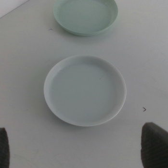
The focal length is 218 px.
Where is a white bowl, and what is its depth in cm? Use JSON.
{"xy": [84, 90], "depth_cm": 53.1}
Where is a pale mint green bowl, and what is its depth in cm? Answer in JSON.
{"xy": [85, 15], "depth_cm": 68.3}
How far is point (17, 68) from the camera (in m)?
0.584
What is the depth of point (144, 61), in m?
0.567
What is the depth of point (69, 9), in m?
0.702
